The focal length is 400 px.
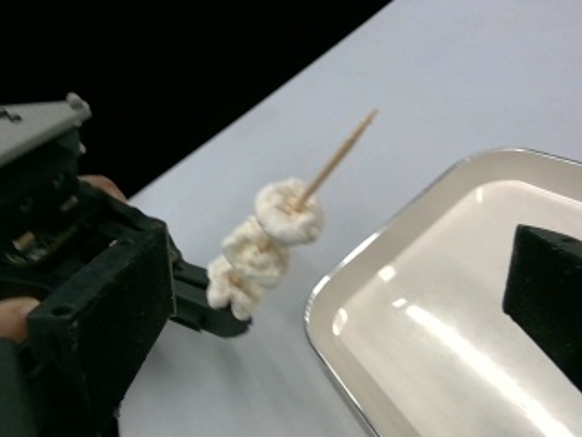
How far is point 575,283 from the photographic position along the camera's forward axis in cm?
7.5

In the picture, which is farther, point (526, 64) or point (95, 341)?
point (526, 64)

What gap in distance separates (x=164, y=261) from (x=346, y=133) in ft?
0.921

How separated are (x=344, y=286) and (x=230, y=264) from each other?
0.074m

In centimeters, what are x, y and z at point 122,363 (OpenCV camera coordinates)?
(-3.1, 2.7, 7.3)

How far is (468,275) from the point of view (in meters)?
0.190

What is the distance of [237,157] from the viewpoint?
42.9 centimetres

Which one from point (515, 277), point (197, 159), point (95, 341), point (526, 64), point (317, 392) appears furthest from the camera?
point (197, 159)

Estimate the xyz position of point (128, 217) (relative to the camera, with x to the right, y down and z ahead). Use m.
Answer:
(-0.085, -0.001, 0.209)

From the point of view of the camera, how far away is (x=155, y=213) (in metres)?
0.431

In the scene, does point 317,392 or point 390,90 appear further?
point 390,90

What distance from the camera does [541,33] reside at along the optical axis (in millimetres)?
306

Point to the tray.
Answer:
(502, 301)

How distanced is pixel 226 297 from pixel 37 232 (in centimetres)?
9.7

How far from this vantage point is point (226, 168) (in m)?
0.423

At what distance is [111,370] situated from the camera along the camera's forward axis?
0.070 meters

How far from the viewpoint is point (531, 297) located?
90 millimetres

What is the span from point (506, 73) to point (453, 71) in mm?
49
